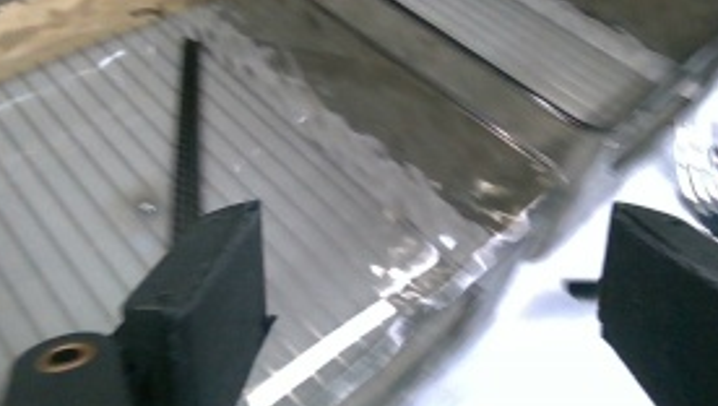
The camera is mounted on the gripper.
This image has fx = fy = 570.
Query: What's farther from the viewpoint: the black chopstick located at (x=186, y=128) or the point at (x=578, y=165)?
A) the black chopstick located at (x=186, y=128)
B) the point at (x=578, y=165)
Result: A)
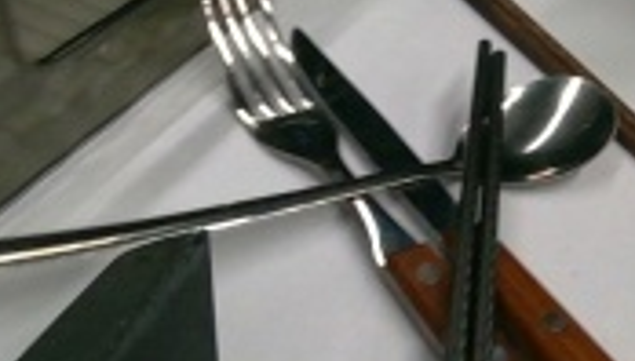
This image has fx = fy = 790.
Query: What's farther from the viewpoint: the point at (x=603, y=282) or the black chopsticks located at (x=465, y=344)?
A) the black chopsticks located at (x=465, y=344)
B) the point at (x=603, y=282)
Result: B)
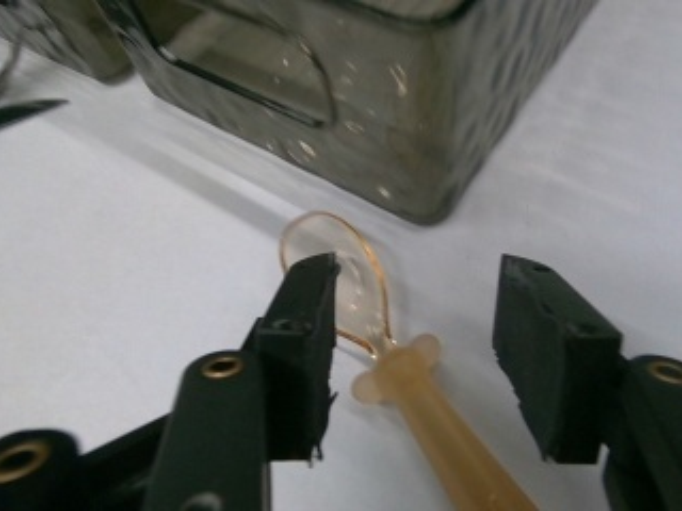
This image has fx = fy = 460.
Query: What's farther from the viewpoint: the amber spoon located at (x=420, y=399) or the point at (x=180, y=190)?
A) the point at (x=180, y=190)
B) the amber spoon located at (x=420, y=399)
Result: A)
